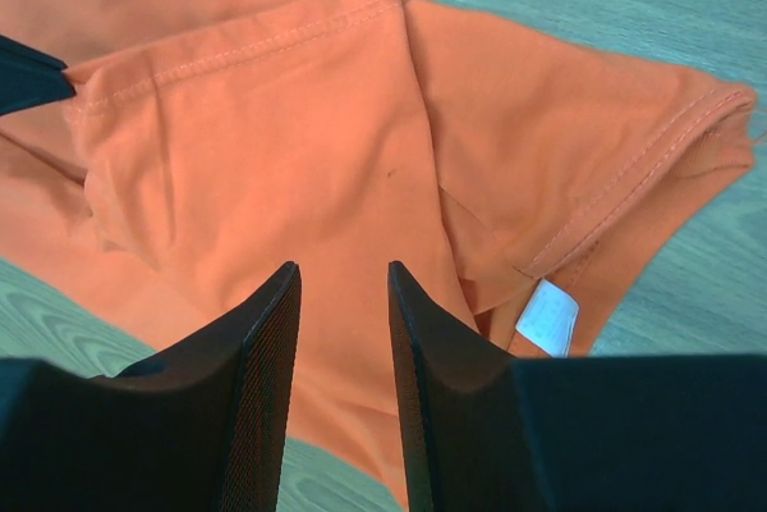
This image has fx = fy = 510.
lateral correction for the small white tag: right 81 mm
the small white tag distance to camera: 201 mm
